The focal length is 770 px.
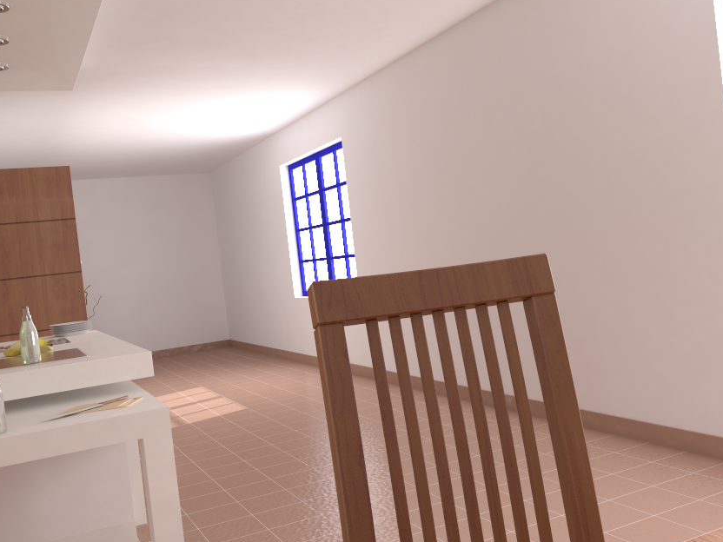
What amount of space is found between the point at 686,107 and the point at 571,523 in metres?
2.83

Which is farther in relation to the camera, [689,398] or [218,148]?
[218,148]

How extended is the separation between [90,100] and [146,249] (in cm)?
490

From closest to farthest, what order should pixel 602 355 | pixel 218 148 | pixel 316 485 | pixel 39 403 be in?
pixel 39 403, pixel 316 485, pixel 602 355, pixel 218 148

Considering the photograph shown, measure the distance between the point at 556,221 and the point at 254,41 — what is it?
86.4 inches

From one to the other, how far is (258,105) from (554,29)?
3.35m

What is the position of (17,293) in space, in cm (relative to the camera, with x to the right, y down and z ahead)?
(-249, 16, 570)

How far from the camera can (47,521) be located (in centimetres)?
295

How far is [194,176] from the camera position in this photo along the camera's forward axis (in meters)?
11.0

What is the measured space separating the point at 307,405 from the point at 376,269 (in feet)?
4.22

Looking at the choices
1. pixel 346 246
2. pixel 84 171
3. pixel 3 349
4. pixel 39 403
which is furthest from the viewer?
pixel 84 171

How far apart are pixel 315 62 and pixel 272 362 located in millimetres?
4114

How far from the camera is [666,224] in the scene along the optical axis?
11.6 ft

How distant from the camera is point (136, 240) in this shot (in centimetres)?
1064

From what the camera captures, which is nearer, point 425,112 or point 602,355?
point 602,355

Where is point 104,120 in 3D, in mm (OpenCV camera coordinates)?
(-2223, -1308, 6751)

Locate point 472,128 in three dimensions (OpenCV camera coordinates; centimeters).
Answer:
(71, -91, 491)

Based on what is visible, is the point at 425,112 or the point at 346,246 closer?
the point at 425,112

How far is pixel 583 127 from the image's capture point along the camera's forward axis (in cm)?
397

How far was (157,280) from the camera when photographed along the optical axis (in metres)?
10.7

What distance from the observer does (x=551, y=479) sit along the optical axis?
11.2 feet

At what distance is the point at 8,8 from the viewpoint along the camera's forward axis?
3.46m

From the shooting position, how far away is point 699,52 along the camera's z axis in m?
3.26
